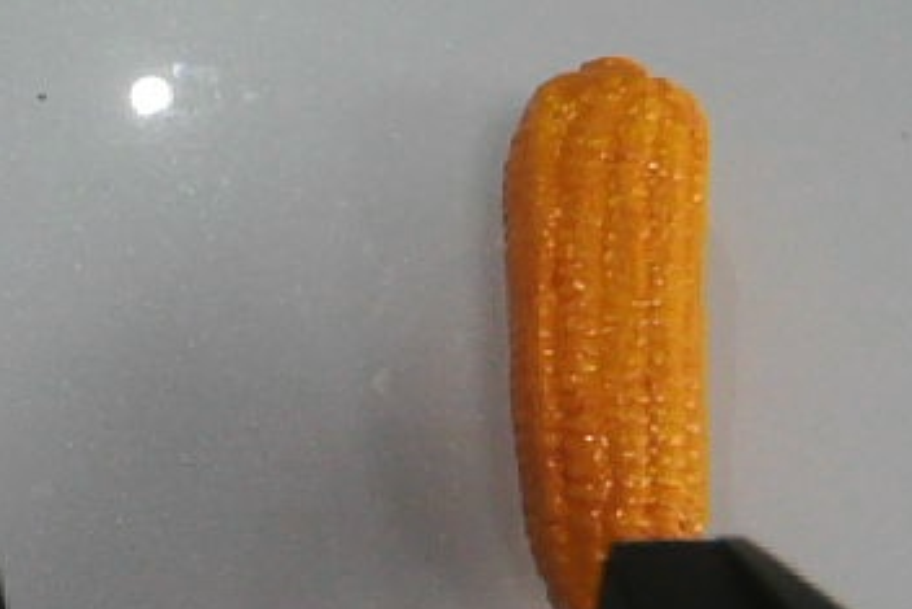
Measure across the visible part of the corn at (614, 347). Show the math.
Real size ~ 4.1 cm
Edge pixels: (511, 347), (703, 347)
Size in pixels = 703 - 511 = 192 px
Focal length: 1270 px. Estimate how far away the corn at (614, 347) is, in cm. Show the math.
Depth = focal length * real size / size in pixels = 1270 * 4.1 / 192 = 27.1 cm
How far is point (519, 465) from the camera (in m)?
0.284
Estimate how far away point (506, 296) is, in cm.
32.5
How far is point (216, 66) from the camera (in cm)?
36.0
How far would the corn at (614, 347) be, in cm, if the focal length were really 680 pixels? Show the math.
Depth = focal length * real size / size in pixels = 680 * 4.1 / 192 = 14.5 cm
